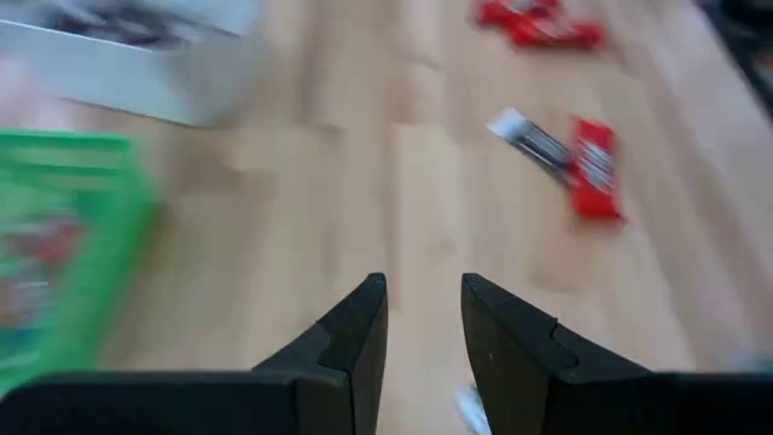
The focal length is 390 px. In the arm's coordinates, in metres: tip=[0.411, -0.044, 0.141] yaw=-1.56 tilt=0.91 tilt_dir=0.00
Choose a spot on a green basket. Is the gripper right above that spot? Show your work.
Green basket: pixel (85, 167)
Going straight down, the gripper lands at: (406, 382)
Error right in the image ≈ -0.219 m
Error up in the image ≈ 0.130 m
Image right, in the arm's axes = (cos(yaw), sin(yaw)) = (cos(-1.56), sin(-1.56)) = (0.011, -1.000)
Image up, in the arm's axes = (-sin(yaw), cos(yaw)) = (1.000, 0.011)
Move = error right · image right + error up · image up = -0.219 · (0.011, -1.000) + 0.130 · (1.000, 0.011) = (0.128, 0.220) m
New position = tip + move = (0.411, -0.044) + (0.128, 0.220) = (0.539, 0.176) m
Distance to move = √(0.128² + 0.220²) = 0.255 m
Lined up (within 0.02 m)? 0.255 ≥ 0.02, so no
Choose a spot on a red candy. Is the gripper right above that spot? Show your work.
Red candy: pixel (594, 183)
Going straight down, the gripper lands at: (406, 382)
Error right in the image ≈ 0.138 m
Error up in the image ≈ 0.132 m
Image right, in the arm's axes = (cos(yaw), sin(yaw)) = (cos(-1.56), sin(-1.56)) = (0.011, -1.000)
Image up, in the arm's axes = (-sin(yaw), cos(yaw)) = (1.000, 0.011)
Move = error right · image right + error up · image up = 0.138 · (0.011, -1.000) + 0.132 · (1.000, 0.011) = (0.134, -0.137) m
New position = tip + move = (0.411, -0.044) + (0.134, -0.137) = (0.545, -0.181) m
Distance to move = √(0.134² + (-0.137)²) = 0.192 m
Lined up (within 0.02 m)? 0.192 ≥ 0.02, so no
